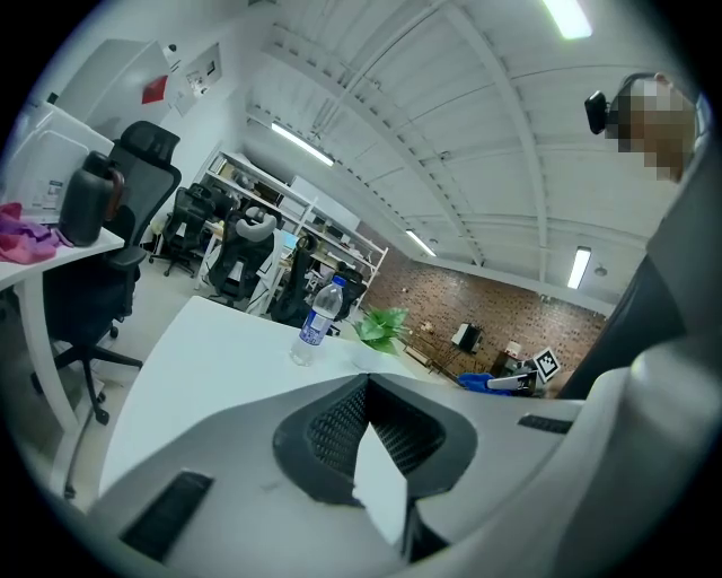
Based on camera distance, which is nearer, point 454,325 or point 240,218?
point 240,218

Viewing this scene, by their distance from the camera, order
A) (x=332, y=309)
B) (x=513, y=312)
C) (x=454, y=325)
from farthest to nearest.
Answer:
(x=454, y=325) → (x=513, y=312) → (x=332, y=309)

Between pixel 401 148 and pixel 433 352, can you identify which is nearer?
pixel 401 148

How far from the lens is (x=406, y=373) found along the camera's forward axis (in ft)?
2.153

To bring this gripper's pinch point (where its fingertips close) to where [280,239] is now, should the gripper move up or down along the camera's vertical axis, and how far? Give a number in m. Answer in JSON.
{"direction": "up", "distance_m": 0.430}

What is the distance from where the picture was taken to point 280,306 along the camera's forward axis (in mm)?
1377

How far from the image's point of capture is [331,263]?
3259mm

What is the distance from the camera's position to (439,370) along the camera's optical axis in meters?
3.385

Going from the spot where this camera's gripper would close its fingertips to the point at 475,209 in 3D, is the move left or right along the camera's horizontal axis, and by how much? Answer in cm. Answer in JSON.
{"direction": "right", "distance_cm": 185.0}

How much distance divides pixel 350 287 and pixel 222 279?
151.2 cm

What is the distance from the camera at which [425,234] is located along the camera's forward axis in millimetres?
4408

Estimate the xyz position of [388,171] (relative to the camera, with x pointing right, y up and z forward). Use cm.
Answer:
(42.5, 201.0, 266.2)

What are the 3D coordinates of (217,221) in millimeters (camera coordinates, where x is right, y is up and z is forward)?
(-2293, 983, 2072)

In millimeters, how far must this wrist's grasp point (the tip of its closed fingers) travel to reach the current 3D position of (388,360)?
664

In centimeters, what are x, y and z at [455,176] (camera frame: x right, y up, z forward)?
(129.8, 155.3, 203.0)

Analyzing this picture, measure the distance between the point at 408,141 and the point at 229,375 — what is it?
2757 millimetres

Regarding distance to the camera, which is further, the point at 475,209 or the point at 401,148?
the point at 475,209

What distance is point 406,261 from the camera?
19.011 feet

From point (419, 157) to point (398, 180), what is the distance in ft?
2.483

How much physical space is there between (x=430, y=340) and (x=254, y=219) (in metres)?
4.309

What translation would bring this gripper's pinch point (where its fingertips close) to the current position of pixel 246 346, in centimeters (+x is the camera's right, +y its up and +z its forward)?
(-27.6, -8.6, 22.0)

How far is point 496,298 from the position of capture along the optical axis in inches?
131.65

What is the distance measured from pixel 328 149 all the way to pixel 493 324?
4986 millimetres

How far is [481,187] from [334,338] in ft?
8.837

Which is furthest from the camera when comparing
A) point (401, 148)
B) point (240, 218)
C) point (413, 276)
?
point (413, 276)

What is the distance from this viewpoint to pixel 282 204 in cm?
498.5

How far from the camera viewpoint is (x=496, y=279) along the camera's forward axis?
11.275 feet
